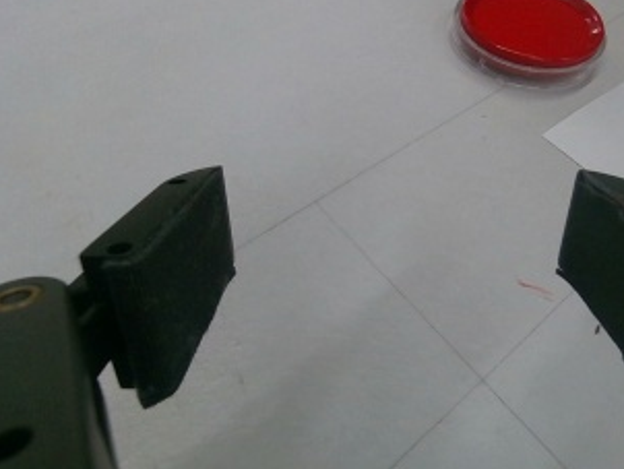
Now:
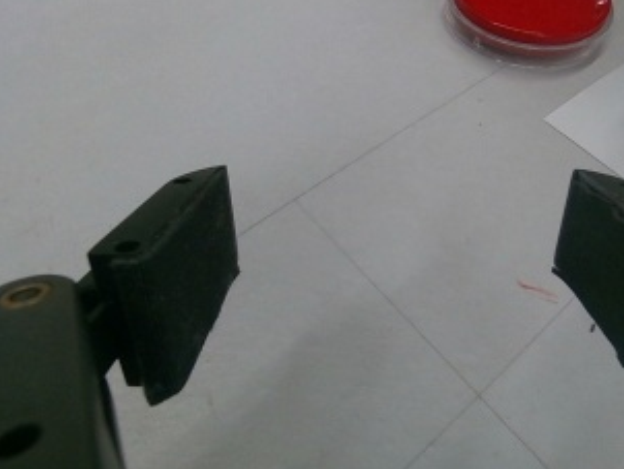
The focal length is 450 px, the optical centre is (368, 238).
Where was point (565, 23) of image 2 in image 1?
[562, 49]
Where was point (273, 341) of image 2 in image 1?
[297, 328]
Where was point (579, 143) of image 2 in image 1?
[574, 159]
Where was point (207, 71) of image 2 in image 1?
[233, 82]
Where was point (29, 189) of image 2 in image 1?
[70, 185]
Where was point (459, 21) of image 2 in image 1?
[466, 43]
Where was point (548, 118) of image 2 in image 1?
[546, 135]
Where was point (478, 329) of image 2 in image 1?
[482, 321]
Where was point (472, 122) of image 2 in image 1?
[476, 136]
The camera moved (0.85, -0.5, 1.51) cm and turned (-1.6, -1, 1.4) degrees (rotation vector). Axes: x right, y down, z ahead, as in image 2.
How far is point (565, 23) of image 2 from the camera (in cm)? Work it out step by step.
Same point in image 1: (562, 49)
Lens distortion: small
Without the rotation = (562, 49) rotated by (1.6, 1, -1.4) degrees = (569, 28)
Shift in y = 28 - 23 = 5 px, too small to triangulate
Estimated depth ~ 20.5 cm
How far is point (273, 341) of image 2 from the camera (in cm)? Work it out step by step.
Same point in image 1: (297, 328)
Lens distortion: small
Without the rotation = (297, 328) rotated by (1.6, 1, -1.4) degrees = (307, 316)
Shift in x = 307 - 273 = 34 px
Pixels from centre = 307 - 368 = -61 px
Depth = (focal length * move right - pixels from centre * move ahead) / shift = (450 * 0.85 - (-61) * 1.51) / 34 = (382.5 - (-92.11)) / 34 = 474.61 / 34 = 14.0 cm
